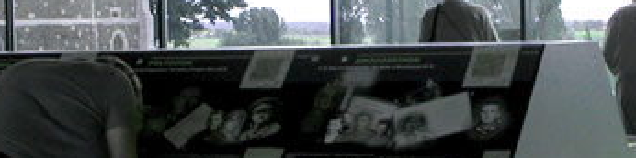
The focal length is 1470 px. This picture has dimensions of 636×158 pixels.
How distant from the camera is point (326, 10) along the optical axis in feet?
30.3

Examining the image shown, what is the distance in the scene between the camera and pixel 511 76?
3649mm

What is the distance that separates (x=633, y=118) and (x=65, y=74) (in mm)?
4319

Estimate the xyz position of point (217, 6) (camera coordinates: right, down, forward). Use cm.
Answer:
(-66, -48, 975)

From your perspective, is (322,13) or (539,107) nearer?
(539,107)

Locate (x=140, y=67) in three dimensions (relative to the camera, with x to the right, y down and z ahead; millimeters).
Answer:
(-506, -34, 4202)

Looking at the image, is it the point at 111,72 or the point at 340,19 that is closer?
the point at 111,72

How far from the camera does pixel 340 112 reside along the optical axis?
378 centimetres

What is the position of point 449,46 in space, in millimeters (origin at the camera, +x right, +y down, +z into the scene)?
(346, -85, 3853)

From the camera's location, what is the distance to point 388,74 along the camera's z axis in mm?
3813

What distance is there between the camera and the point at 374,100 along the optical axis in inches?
148

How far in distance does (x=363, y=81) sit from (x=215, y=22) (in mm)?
6016

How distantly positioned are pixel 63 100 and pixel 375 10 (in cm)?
561

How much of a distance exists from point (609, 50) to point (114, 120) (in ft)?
13.8

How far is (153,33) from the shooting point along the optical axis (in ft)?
32.2

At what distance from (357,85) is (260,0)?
5863 mm

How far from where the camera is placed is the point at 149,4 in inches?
385

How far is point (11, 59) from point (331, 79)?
3.70 ft

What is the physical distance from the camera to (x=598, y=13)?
8435 millimetres

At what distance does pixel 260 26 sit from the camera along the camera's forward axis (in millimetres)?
9699
